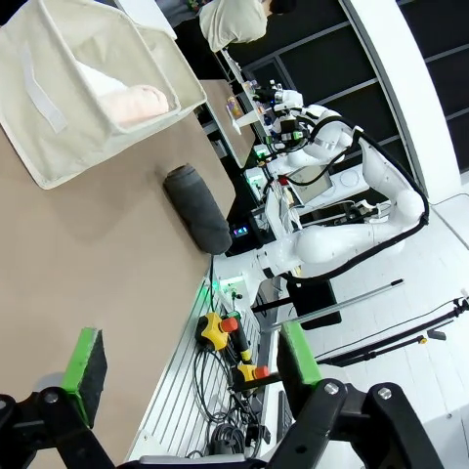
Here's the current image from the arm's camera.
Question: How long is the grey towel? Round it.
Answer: Based on the photo, the length of the grey towel is estimated at 21 centimeters.

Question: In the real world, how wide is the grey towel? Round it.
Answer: The grey towel is approximately 9 centimeters in width.

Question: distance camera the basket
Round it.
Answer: Along the camera's viewing axis, the basket is 35 centimeters out.

